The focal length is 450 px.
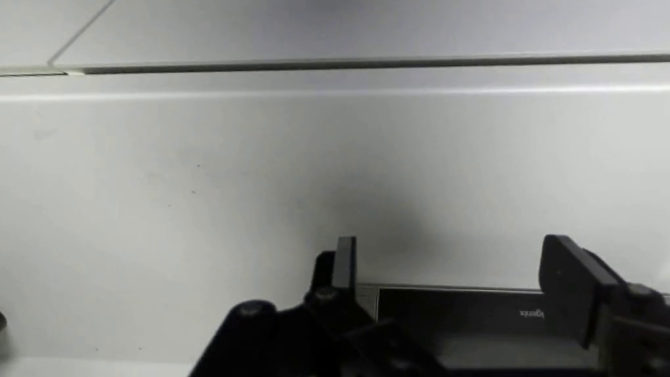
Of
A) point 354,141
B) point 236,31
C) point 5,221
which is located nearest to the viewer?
point 354,141

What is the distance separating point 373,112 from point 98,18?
0.343 metres

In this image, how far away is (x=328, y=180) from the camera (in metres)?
0.433

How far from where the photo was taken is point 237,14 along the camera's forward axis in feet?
1.587

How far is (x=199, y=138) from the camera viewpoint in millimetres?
412

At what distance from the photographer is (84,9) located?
53.5 centimetres

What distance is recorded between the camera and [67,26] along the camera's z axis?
0.503 m

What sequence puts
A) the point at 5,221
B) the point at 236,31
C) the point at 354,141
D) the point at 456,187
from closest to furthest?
the point at 354,141
the point at 456,187
the point at 236,31
the point at 5,221

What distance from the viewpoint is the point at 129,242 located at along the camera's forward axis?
21.48 inches

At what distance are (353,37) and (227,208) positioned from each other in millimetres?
215

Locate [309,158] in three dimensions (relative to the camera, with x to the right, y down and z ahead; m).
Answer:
(-0.023, -0.027, 0.416)

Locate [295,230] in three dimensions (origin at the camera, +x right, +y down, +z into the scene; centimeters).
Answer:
(-4.2, 4.6, 49.4)

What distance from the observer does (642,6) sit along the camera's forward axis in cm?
41.6

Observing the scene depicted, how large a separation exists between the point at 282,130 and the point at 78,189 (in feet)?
0.800

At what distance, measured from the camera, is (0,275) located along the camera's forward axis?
0.640 metres

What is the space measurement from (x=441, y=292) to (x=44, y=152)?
1.447 ft

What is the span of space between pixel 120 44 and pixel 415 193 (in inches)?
12.77

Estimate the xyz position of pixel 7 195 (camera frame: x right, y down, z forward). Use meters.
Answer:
(-0.353, 0.008, 0.507)

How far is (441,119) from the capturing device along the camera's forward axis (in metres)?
0.368

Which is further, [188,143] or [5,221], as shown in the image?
[5,221]

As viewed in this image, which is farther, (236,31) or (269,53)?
(236,31)

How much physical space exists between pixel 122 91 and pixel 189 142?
0.218ft

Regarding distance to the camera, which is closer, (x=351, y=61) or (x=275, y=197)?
(x=351, y=61)
